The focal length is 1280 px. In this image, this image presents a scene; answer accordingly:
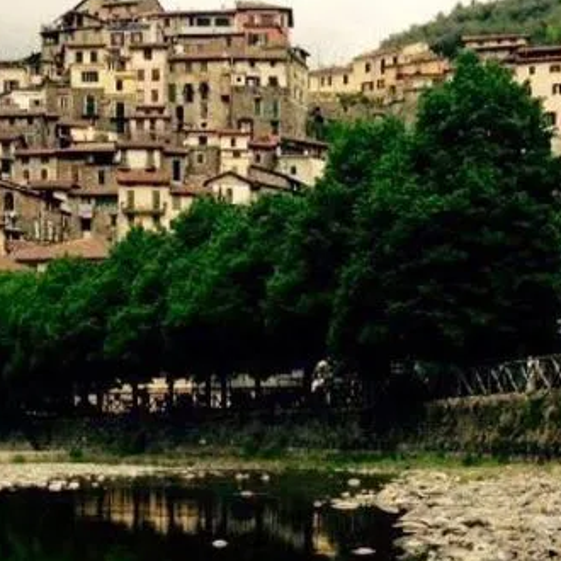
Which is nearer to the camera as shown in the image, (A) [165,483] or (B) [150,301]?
(A) [165,483]

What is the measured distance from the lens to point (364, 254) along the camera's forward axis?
53808mm

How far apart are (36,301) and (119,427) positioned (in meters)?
9.96

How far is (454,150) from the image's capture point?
54.5m

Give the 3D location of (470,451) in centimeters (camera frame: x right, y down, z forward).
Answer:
(740, 667, 5005)

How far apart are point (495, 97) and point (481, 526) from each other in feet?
94.5

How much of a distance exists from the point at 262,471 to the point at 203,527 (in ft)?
69.6

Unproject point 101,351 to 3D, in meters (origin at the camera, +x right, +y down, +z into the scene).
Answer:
(-10.33, 4.05, 73.43)

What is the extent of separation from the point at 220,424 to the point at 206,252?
30.8ft

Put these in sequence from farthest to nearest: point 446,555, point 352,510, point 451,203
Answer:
point 451,203 → point 352,510 → point 446,555

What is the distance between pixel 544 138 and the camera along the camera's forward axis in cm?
5528

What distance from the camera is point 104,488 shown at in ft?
170

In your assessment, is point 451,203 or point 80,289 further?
point 80,289

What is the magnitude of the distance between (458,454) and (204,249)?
24.8 meters

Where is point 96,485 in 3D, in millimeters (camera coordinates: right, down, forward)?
(-7772, 8625, 53409)

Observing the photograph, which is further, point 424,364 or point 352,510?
point 424,364

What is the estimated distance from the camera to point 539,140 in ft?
181

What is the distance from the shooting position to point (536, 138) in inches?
2164

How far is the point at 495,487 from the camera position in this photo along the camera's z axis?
125 ft

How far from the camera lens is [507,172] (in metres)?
53.7

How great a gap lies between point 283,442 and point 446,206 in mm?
18543

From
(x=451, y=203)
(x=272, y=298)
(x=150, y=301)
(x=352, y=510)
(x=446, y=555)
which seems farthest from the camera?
(x=150, y=301)

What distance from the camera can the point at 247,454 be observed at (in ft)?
214
